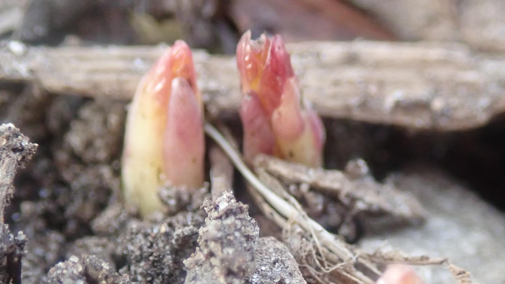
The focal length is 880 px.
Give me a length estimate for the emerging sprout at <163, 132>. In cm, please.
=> about 1.7cm
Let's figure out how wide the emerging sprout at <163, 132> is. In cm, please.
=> about 0.7cm
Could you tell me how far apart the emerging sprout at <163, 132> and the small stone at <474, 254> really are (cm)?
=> about 3.4cm
